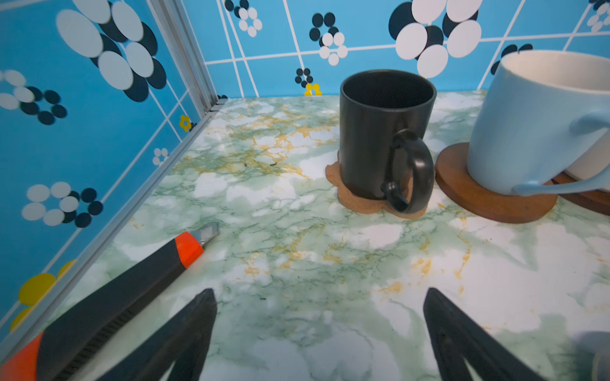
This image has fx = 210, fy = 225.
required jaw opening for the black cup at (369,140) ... 73 mm
